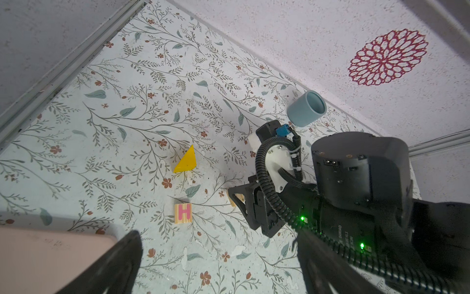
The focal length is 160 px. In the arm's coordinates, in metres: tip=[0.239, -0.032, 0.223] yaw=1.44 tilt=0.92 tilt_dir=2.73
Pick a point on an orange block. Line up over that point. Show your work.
Orange block: pixel (183, 209)
Spot straight below the gripper: (174, 227)
Gap right in the picture ~ 0.011 m
Gap up in the picture ~ 0.027 m
Picture right, in the arm's axes = (cos(yaw), sin(yaw)) = (cos(1.44), sin(1.44)) = (0.130, 0.991)
Picture up, in the arm's axes = (-sin(yaw), cos(yaw)) = (-0.991, 0.130)
Move = gap right * picture right + gap up * picture up = 0.011 * (0.130, 0.991) + 0.027 * (-0.991, 0.130) = (-0.025, 0.014) m
New position = tip + move = (0.239, -0.032) + (-0.025, 0.014) = (0.214, -0.018) m
Length of the move = sqrt((-0.025)**2 + 0.014**2) = 0.029 m
Lined up before moving (within 0.02 m)? 0.029 >= 0.02, so no
